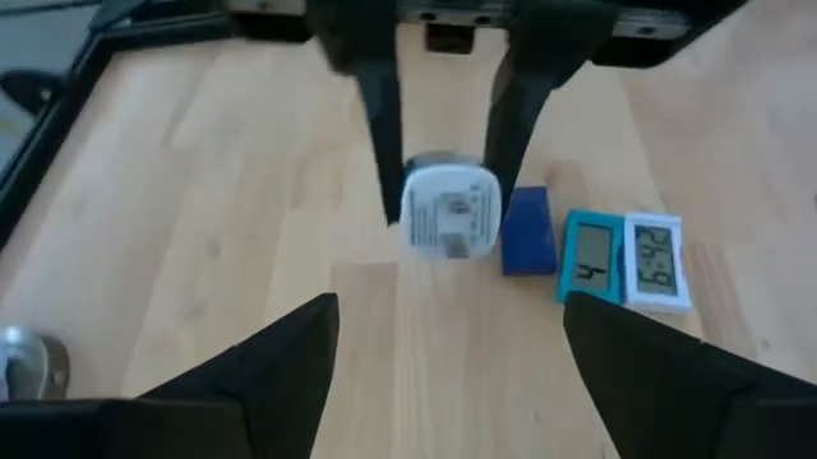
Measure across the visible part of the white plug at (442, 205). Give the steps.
Physical size ≈ 2.9 cm
Opposite edges: (401, 205), (501, 205)
Size in pixels = 501 − 401 = 100 px
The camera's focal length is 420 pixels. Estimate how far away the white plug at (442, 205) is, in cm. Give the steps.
Distance from the camera = focal length × physical size ÷ size in pixels = 420 × 2.9 ÷ 100 = 12.2 cm
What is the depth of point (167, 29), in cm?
45.5
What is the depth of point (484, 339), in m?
0.259
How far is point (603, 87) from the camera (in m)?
0.345
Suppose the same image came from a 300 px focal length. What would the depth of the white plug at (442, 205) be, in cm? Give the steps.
Distance from the camera = focal length × physical size ÷ size in pixels = 300 × 2.9 ÷ 100 = 8.7 cm
